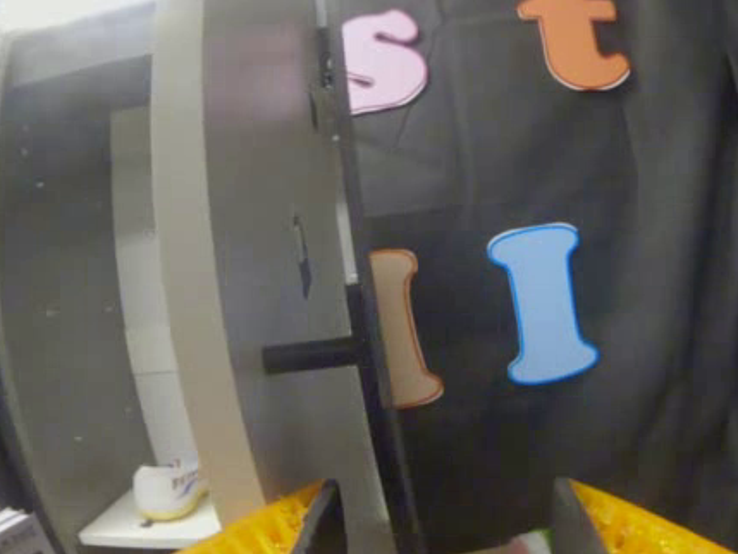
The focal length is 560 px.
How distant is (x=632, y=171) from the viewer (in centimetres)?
94.2

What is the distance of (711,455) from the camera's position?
0.915 meters

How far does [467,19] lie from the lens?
1.009 meters

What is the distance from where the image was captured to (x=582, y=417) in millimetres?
951

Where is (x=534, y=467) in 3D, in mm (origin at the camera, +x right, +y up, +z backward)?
(298, -412, -968)

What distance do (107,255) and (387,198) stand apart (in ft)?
1.705

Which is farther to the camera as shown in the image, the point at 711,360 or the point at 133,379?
the point at 711,360

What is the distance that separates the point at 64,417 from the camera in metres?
0.554

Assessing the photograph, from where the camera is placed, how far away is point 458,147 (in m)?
1.010

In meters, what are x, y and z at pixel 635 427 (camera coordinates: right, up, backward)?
(0.484, -0.326, -0.926)

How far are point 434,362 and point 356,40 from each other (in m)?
0.745

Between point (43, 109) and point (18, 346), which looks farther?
point (43, 109)

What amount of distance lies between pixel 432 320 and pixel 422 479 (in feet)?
1.144

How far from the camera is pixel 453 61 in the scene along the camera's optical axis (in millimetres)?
1013

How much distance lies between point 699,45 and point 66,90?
1108mm

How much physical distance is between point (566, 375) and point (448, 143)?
0.537 meters

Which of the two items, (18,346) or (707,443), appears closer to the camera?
(18,346)

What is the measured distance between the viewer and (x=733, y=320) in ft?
2.925

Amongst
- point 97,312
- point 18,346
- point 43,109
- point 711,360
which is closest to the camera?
point 18,346

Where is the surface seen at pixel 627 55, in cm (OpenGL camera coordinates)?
(49.4, 50.5, -94.7)

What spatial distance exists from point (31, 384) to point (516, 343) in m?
0.777

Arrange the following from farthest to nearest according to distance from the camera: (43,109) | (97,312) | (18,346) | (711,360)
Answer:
1. (711,360)
2. (97,312)
3. (43,109)
4. (18,346)

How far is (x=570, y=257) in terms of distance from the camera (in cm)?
96.0
